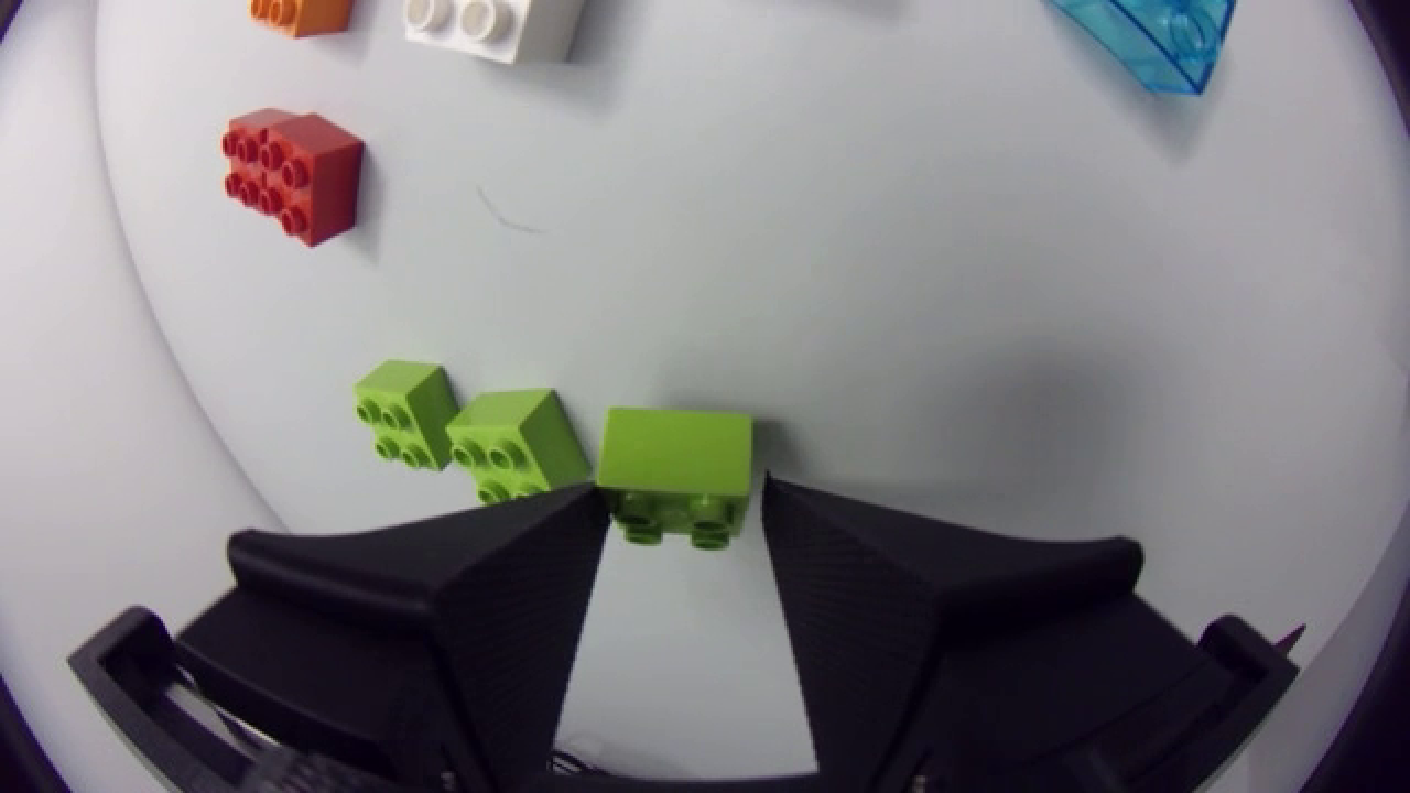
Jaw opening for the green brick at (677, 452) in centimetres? 3.1 cm
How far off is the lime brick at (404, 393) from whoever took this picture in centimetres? 13.8 cm
